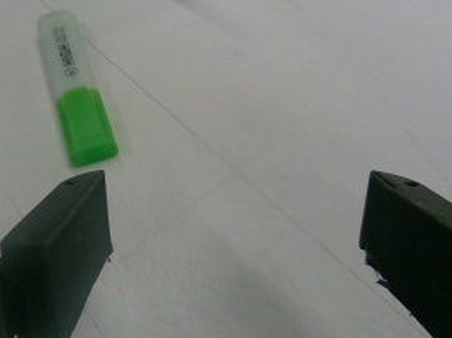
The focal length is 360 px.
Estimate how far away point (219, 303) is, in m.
0.147
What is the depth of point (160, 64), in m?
0.224
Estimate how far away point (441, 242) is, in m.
0.072
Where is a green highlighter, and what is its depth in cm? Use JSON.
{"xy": [92, 145], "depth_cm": 17.6}
